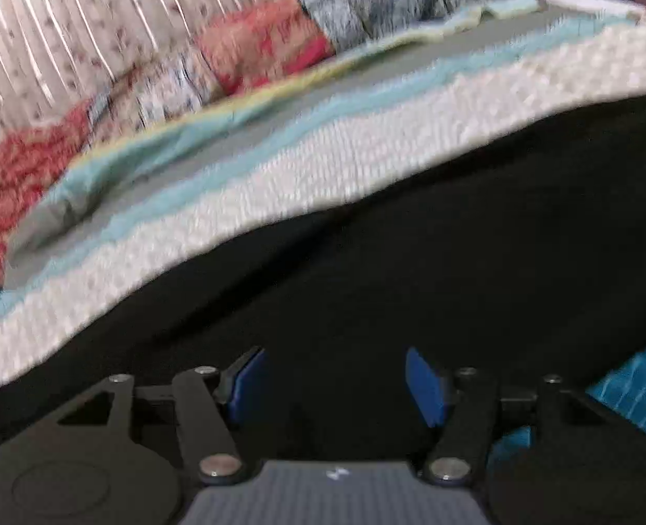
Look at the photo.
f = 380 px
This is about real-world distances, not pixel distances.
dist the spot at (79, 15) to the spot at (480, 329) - 1582 mm
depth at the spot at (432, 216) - 210 mm
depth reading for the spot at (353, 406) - 176 mm
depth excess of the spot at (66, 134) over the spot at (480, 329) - 765 mm
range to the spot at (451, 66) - 451 mm
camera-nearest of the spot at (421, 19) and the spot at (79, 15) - the spot at (421, 19)
